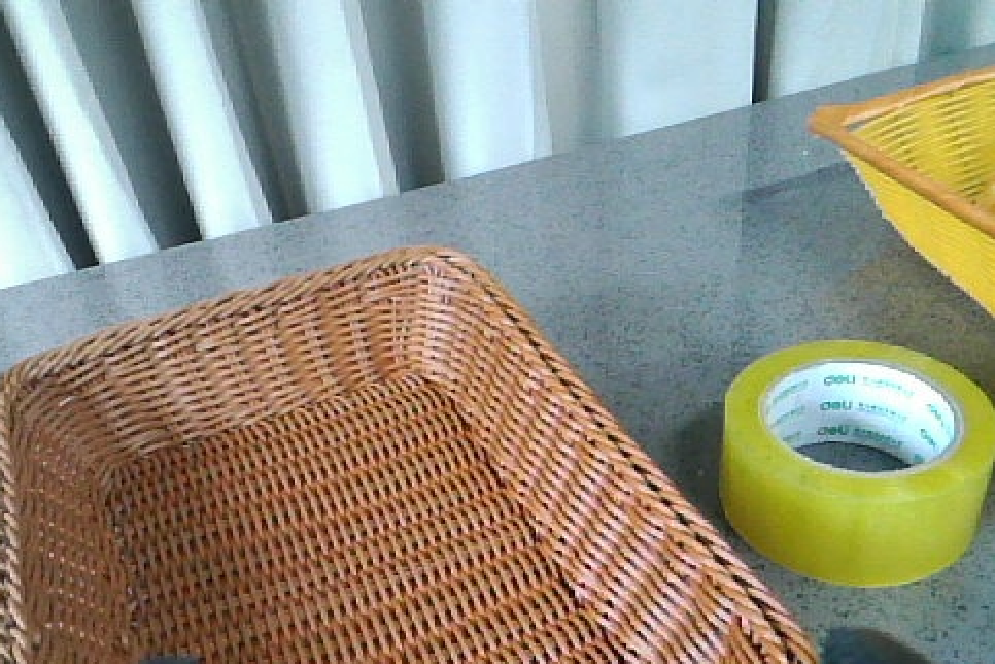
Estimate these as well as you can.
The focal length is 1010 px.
Q: Estimate the distance that separates the tape at pixel (835,524) and the yellow basket at pixel (928,145). Roughly is fine. Write numbers in words.
A: Thirty-five centimetres.
Q: Check whether the tape measures more than 5.3 centimetres from side to side. (Y/N)
A: Y.
Q: I want the one farther from the camera, the brown wicker basket at pixel (340,485) or the yellow basket at pixel (928,145).
A: The yellow basket.
Q: what is distance of the tape to the camera
Roughly is fine. Write numbers in words.
A: Forty centimetres.
